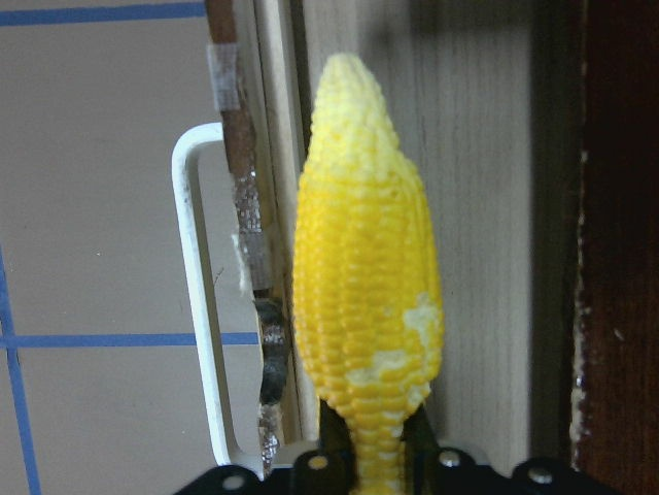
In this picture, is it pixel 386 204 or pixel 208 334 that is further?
pixel 208 334

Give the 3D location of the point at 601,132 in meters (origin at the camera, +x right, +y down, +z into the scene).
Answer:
(0.077, -0.033, 0.136)

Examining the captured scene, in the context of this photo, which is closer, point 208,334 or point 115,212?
point 208,334

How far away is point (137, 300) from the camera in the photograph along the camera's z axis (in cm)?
37.2

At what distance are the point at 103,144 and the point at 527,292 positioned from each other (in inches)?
11.97

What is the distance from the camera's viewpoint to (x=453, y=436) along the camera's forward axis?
0.831 feet

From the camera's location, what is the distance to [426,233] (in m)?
0.13

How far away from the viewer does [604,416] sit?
0.15 meters

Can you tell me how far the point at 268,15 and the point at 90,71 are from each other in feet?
0.74

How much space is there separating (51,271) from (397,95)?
0.992ft

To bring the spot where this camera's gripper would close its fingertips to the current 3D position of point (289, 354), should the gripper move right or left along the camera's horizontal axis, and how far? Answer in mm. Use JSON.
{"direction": "left", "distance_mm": 30}

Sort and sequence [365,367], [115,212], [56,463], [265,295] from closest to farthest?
[365,367] → [265,295] → [115,212] → [56,463]

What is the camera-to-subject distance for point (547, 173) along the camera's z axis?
0.22 meters

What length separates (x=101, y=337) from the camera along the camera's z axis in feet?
1.24

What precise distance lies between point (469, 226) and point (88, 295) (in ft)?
0.97

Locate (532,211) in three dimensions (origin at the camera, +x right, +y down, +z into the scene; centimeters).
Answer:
(9.6, -1.8, 22.8)

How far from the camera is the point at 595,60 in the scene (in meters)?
0.13

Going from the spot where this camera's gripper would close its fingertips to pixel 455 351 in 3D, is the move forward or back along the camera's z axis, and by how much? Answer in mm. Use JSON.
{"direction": "forward", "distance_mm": 84}

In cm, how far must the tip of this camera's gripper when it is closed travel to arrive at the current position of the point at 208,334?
9.1

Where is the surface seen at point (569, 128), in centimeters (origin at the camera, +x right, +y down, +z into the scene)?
(7.1, -3.6, 14.3)

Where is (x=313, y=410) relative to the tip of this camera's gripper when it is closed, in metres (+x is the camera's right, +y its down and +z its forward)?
(-0.021, 0.015, 0.053)

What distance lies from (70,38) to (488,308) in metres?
0.33

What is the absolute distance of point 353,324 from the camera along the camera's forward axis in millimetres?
126

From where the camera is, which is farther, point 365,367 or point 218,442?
point 218,442

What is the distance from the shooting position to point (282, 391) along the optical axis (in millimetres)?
185

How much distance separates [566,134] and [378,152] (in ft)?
0.20

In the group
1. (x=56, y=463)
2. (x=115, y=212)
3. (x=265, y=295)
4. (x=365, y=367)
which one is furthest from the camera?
(x=56, y=463)
